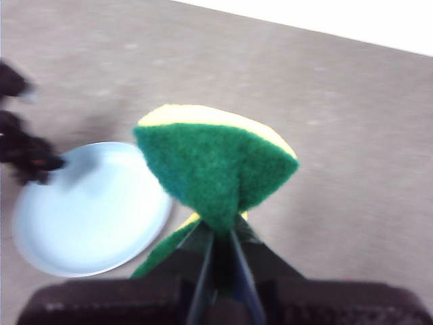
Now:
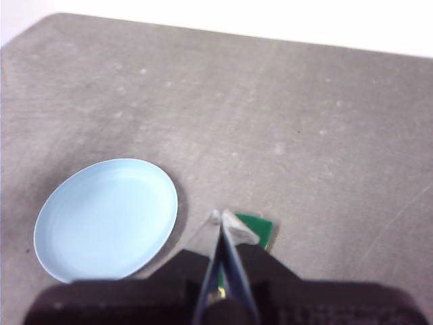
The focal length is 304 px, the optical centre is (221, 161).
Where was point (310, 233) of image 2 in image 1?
[299, 223]
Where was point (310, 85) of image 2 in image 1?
[302, 73]
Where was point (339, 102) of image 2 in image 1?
[329, 93]
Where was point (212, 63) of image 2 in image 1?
[203, 42]
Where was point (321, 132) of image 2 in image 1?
[310, 122]
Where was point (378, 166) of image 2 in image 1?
[364, 160]
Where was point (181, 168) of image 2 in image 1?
hidden
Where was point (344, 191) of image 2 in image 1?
[331, 183]
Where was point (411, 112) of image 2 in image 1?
[397, 106]
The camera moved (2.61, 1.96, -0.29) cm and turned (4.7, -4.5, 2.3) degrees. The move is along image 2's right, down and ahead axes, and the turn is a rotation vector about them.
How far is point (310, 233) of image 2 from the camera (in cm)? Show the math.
In image 1: (299, 223)
Lens distortion: small
With the camera's turn undone = (299, 223) rotated by (-4.7, 4.5, -2.3) degrees = (330, 247)
Disparity in x = 330 - 310 = 20 px
Pixels from centre = 330 - 221 = 109 px
Depth = (focal length · move right - pixels from centre · move ahead) / disparity = (304 · 2.61 - 109 · (-0.29)) / 20 = (793.44 - (-31.61)) / 20 = 825.05 / 20 = 41.3 cm
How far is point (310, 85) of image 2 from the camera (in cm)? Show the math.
In image 1: (302, 73)
Lens distortion: small
With the camera's turn undone = (302, 73) rotated by (-4.7, 4.5, -2.3) degrees = (323, 94)
Disparity in x = 323 - 310 = 13 px
Pixels from centre = 323 - 221 = 102 px
Depth = (focal length · move right - pixels from centre · move ahead) / disparity = (304 · 2.61 - 102 · (-0.29)) / 13 = (793.44 - (-29.58)) / 13 = 823.02 / 13 = 63.3 cm
